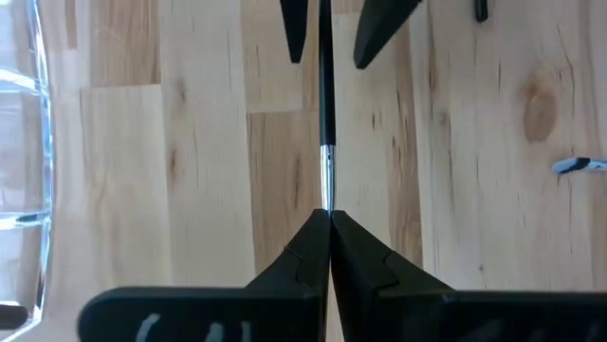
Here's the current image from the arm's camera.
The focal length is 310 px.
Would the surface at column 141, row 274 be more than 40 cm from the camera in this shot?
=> nope
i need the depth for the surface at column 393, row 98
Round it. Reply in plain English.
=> The surface at column 393, row 98 is at a depth of 16 cm.
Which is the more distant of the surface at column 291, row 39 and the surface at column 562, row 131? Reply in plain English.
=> Of the two, the surface at column 291, row 39 and the surface at column 562, row 131, the farther is the surface at column 562, row 131.
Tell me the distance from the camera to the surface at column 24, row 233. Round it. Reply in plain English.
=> Measured from the camera, the surface at column 24, row 233 is 16 cm away.
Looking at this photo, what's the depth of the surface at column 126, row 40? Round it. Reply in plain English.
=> From the viewpoint of this photo, the surface at column 126, row 40 is 16 cm away.
